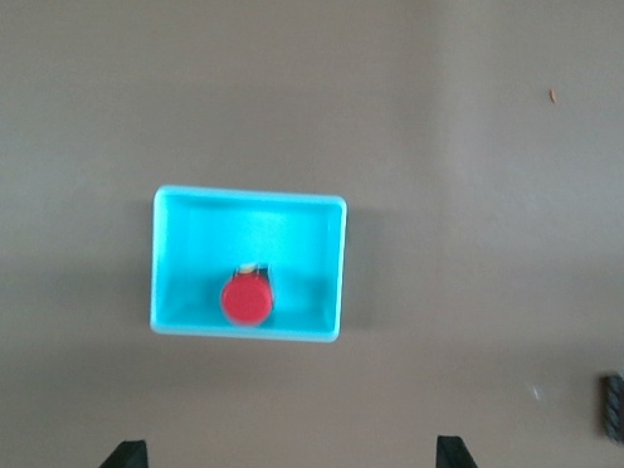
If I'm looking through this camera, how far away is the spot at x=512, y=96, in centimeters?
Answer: Maybe 43.8 centimeters.
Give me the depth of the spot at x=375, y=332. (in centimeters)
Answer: Roughly 44.1 centimeters.
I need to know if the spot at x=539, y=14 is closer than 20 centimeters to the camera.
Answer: No.
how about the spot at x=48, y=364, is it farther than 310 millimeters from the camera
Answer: Yes.
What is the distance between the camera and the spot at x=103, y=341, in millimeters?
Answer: Depth: 437 millimeters.
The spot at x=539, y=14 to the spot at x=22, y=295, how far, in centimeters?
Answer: About 52.3 centimeters apart.
